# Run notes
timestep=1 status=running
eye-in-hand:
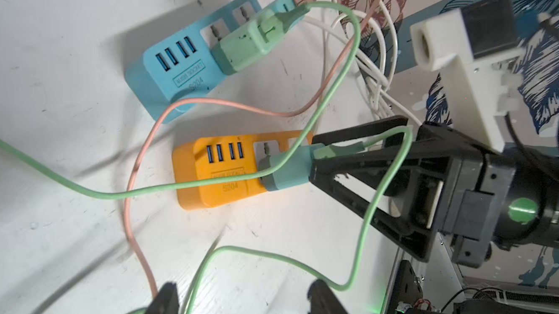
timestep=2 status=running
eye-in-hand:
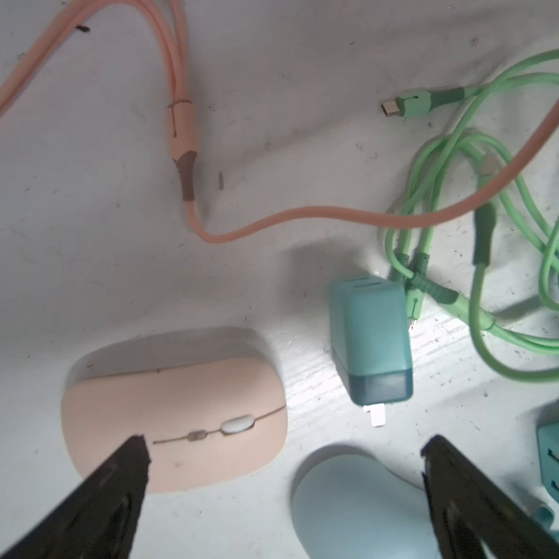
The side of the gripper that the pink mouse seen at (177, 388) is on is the left.
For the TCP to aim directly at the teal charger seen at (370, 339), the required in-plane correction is 35 mm to the right and 10 mm up.
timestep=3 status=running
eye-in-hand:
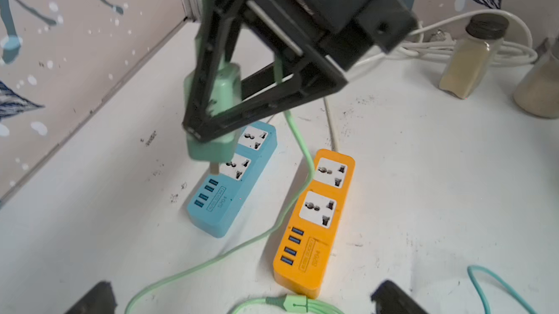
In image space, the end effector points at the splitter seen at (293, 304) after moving down.
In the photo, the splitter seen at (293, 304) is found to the right of the gripper.
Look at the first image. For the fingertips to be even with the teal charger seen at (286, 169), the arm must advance 122 mm.
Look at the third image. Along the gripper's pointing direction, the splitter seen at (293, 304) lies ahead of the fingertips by 114 mm.
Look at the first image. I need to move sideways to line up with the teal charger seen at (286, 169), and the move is 34 mm to the right.
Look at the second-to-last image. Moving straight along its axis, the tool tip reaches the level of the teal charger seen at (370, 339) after 38 mm.
